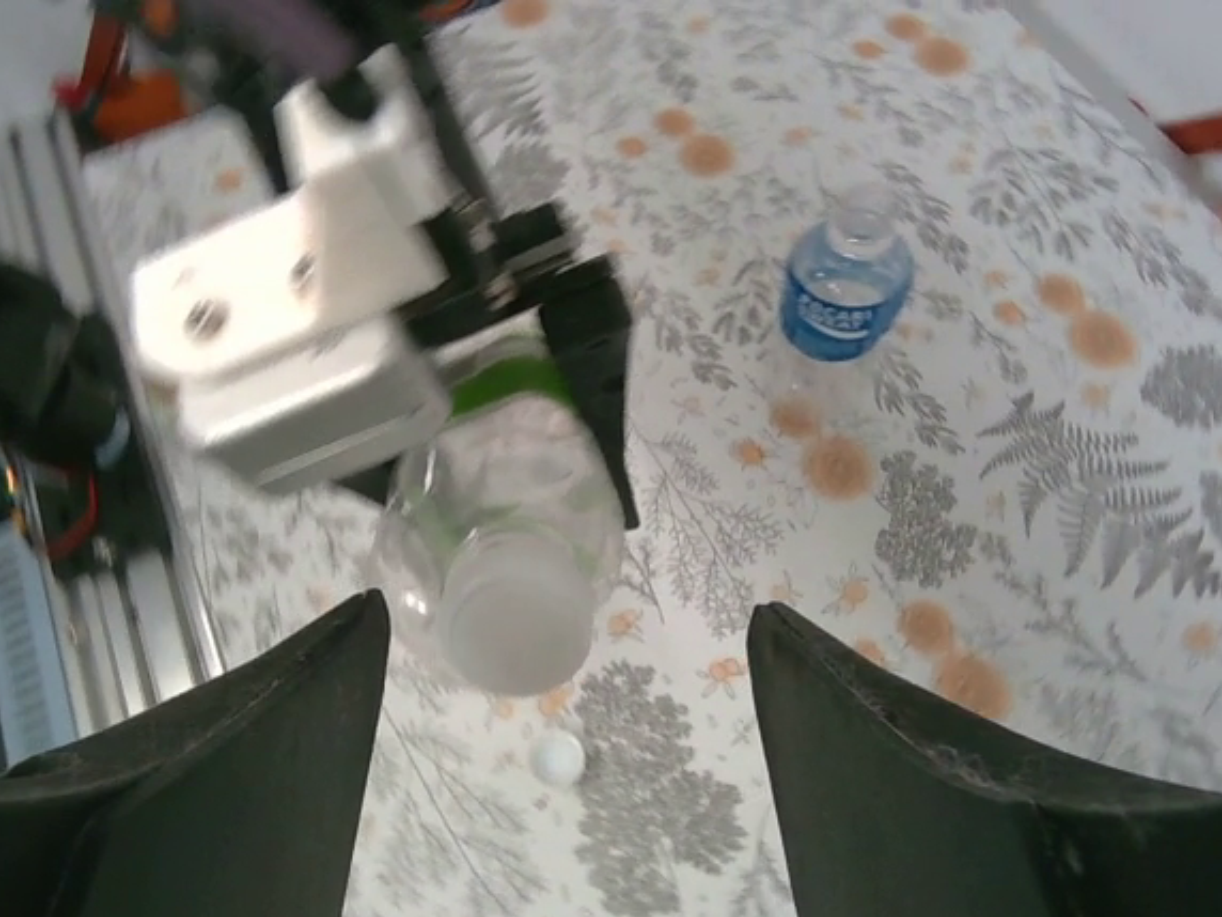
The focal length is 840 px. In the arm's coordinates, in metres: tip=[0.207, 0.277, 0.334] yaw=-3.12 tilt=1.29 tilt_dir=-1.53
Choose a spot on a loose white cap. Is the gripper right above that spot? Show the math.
Loose white cap: pixel (560, 757)
Going straight down, the gripper lands at: (576, 659)
Error right in the picture: about -0.026 m
Error up in the picture: about 0.022 m, after correcting for the viewing angle (in raw pixels, the point is below the landing spot)
Picture right, in the arm's axes = (cos(yaw), sin(yaw)) = (cos(-3.12), sin(-3.12)) = (-1.000, -0.022)
Picture up, in the arm's axes = (-sin(yaw), cos(yaw)) = (0.022, -1.000)
Move = error right * picture right + error up * picture up = -0.026 * (-1.000, -0.022) + 0.022 * (0.022, -1.000) = (0.026, -0.021) m
Target = tip + move = (0.207, 0.277) + (0.026, -0.021) = (0.233, 0.256) m
Distance to move = sqrt(0.026^2 + (-0.021)^2) = 0.033 m
Lined up (within 0.02 m)? 0.033 >= 0.02, so no
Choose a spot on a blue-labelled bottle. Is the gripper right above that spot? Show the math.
Blue-labelled bottle: pixel (844, 298)
Going straight down, the gripper lands at: (576, 659)
Error right in the picture: about 0.122 m
Error up in the picture: about 0.223 m
Picture right, in the arm's axes = (cos(yaw), sin(yaw)) = (cos(-3.12), sin(-3.12)) = (-1.000, -0.022)
Picture up, in the arm's axes = (-sin(yaw), cos(yaw)) = (0.022, -1.000)
Move = error right * picture right + error up * picture up = 0.122 * (-1.000, -0.022) + 0.223 * (0.022, -1.000) = (-0.117, -0.226) m
Target = tip + move = (0.207, 0.277) + (-0.117, -0.226) = (0.090, 0.051) m
Distance to move = sqrt((-0.117)^2 + (-0.226)^2) = 0.254 m
Lined up (within 0.02 m)? 0.254 >= 0.02, so no
